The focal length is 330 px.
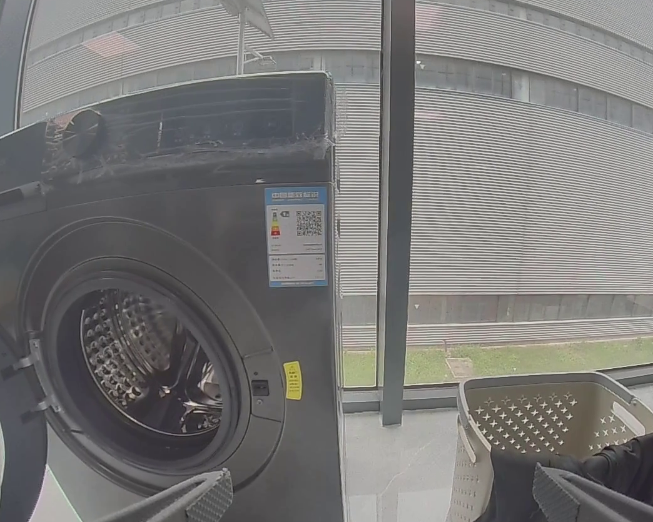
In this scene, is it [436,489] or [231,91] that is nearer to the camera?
[231,91]

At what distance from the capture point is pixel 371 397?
1048 millimetres

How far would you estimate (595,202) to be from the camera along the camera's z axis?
0.942m

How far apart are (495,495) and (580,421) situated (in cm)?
41.5

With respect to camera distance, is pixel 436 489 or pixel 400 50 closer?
pixel 436 489

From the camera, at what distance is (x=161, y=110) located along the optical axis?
0.343 metres

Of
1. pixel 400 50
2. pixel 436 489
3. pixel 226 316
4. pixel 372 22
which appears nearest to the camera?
pixel 226 316

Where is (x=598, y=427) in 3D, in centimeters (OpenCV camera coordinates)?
(60.7, 35.9, 50.9)

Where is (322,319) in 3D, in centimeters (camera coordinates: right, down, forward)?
(-0.5, 6.8, 37.5)

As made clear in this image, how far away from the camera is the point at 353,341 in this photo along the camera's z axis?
1.062m

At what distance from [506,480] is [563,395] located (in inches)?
14.30

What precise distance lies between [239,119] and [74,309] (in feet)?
1.192

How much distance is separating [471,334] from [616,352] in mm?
747

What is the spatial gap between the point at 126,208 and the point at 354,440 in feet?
2.885

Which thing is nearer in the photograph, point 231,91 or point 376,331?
point 231,91

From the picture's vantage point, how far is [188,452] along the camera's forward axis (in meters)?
0.443

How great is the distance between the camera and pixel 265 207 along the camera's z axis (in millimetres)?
355

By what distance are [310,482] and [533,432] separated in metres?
0.537

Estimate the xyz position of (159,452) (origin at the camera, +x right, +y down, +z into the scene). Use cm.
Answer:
(-28.7, 30.4, 45.6)

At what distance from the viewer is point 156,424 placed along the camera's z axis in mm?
483

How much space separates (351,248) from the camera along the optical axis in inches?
39.49

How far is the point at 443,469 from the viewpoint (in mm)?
738

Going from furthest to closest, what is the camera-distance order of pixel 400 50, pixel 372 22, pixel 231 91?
pixel 372 22 → pixel 400 50 → pixel 231 91
